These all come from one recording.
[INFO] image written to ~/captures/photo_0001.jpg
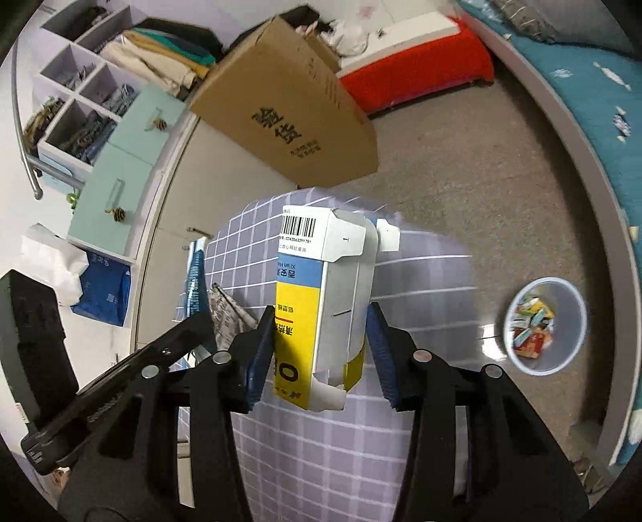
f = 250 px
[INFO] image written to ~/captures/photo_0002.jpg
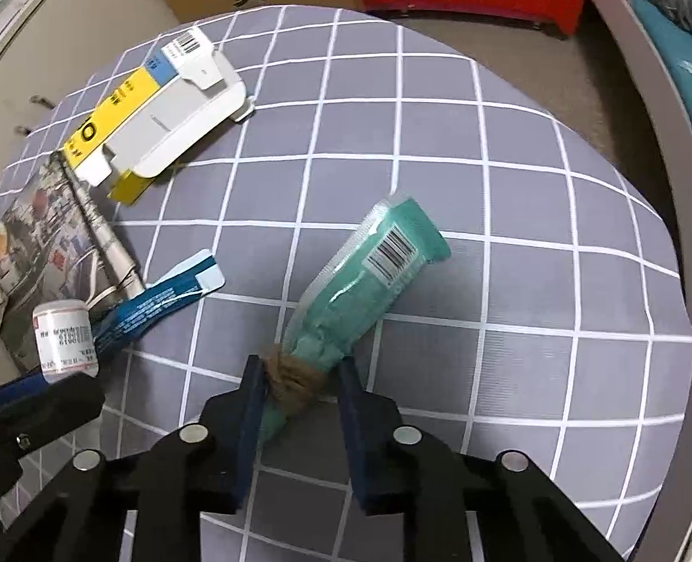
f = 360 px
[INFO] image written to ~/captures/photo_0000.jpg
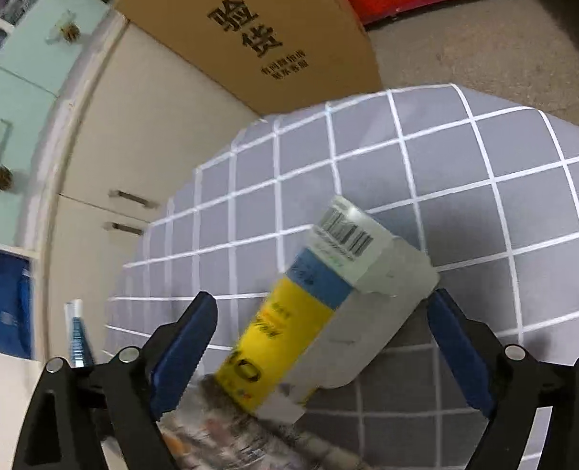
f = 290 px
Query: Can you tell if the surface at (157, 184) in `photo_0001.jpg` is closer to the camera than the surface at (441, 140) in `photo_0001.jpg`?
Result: yes
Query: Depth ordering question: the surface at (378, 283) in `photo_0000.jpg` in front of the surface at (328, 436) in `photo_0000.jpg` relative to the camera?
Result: yes
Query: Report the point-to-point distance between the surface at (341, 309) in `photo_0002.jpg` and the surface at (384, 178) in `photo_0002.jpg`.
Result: Around 6.0 centimetres.
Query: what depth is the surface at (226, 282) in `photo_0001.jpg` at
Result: Approximately 39.8 centimetres.
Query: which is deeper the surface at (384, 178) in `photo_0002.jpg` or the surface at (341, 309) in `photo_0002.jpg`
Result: I'd go with the surface at (384, 178) in `photo_0002.jpg`.
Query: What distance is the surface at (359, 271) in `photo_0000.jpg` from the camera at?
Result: I'd say 9.1 centimetres.
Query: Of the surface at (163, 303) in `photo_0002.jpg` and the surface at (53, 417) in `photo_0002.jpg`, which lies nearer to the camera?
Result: The surface at (53, 417) in `photo_0002.jpg` is closer to the camera.
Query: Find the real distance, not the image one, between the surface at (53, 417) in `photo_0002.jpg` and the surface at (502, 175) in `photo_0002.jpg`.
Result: Around 18.7 centimetres, point to point.
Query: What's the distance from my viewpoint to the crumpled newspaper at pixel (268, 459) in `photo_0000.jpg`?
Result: It's about 10.9 centimetres away.
